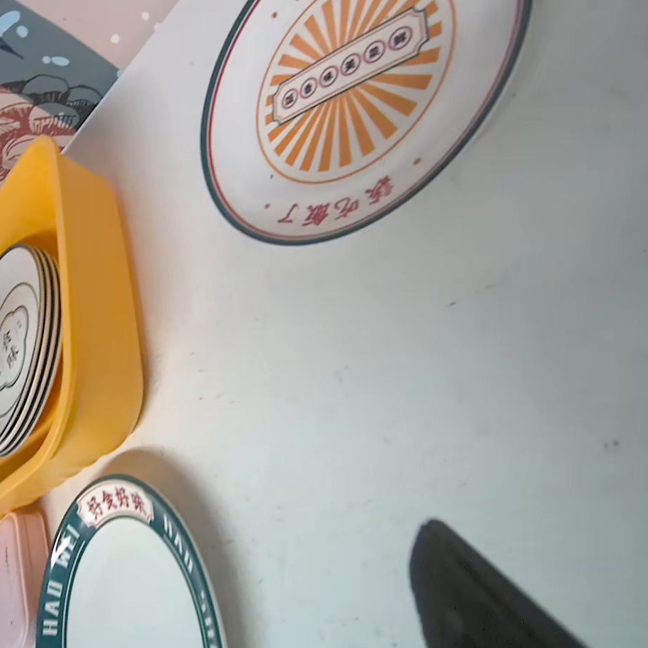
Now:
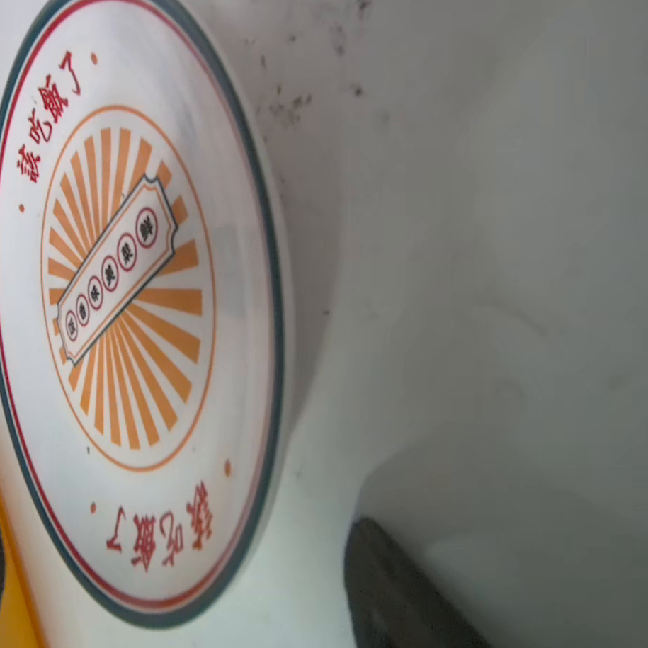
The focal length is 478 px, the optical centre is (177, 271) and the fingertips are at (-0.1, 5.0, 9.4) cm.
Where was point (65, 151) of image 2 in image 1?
out of view
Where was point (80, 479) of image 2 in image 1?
[256, 191]
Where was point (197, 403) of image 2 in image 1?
[397, 138]
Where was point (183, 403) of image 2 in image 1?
[385, 139]
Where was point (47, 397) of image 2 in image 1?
[242, 144]
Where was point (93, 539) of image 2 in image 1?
[263, 219]
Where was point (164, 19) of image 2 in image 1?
out of view
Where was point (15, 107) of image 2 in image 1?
out of view
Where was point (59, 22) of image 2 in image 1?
out of view
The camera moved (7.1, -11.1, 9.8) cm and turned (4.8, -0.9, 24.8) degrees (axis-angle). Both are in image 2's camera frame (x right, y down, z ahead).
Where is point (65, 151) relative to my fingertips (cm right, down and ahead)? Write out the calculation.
Match in image 1: out of view, so can't triangulate
Depth by eye ≈ 18.1 cm
Right of the camera ≈ -4.2 cm
Down from the camera ≈ -4.3 cm
Offset = (right, down, depth) - fingertips = (-4.2, -4.3, 18.1) - (-0.1, 5.0, 9.4) = (-4.1, -9.3, 8.7) cm
Between the fingers? no
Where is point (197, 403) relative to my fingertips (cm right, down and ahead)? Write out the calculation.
Match in image 1: (397, 138)
Lens distortion: small
Corrected for the turn = (397, 138) rotated by (-4.8, 0.9, -24.8) degrees = (334, 99)
Disparity in y = 99 - 403 = -304 px
Pixels from centre = 99 - 271 = -172 px
Depth = (focal length * move down - pixels from centre * move ahead) / disparity = (478 * (-11.1) - (-172) * 9.8) / (-304) = (-5305.8 - (-1685.6)) / (-304) = -3620.2 / (-304) = 11.9 cm
Right of the camera ≈ 0.5 cm
Down from the camera ≈ 3.1 cm
Offset = (right, down, depth) - fingertips = (0.5, 3.1, 11.9) - (-0.1, 5.0, 9.4) = (0.6, -1.9, 2.5) cm
Between the fingers? no
